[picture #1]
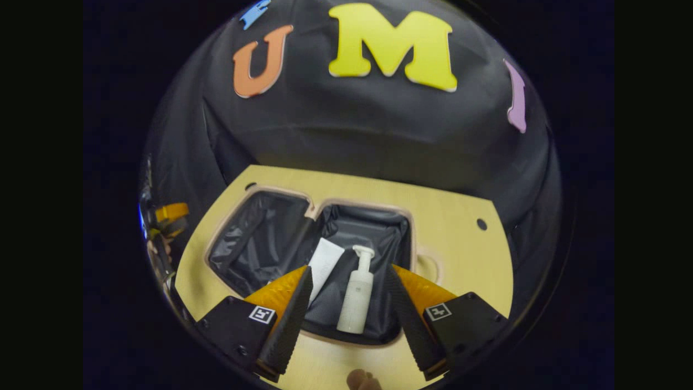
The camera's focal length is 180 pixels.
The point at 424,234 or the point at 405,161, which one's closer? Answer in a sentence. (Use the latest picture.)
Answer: The point at 424,234 is the nearer one.
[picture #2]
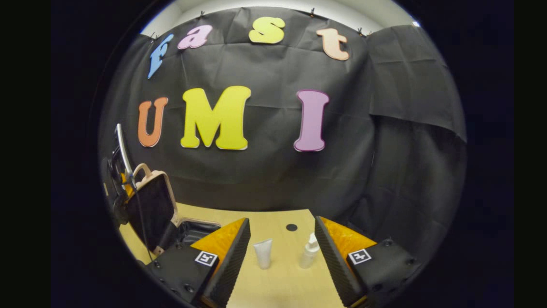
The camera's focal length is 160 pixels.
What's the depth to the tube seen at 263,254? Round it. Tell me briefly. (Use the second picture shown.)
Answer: Approximately 14 in.
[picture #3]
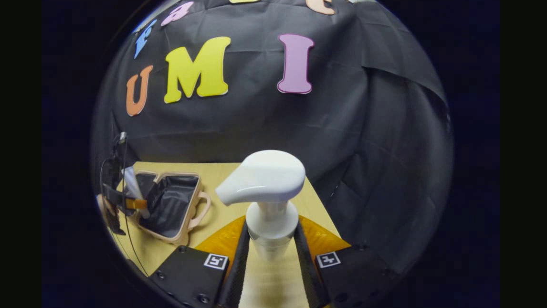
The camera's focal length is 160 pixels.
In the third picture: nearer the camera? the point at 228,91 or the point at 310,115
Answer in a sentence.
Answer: The point at 228,91 is closer to the camera.
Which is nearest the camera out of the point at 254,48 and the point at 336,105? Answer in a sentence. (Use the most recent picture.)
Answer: The point at 254,48 is the nearer one.
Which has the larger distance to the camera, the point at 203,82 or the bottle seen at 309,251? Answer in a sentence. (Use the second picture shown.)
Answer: The point at 203,82 is further away.
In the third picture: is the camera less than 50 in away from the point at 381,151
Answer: yes
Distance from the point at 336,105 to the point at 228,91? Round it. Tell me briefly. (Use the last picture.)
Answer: 21 in or so.
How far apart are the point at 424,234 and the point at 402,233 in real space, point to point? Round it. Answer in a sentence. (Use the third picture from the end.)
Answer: I get 3 in.
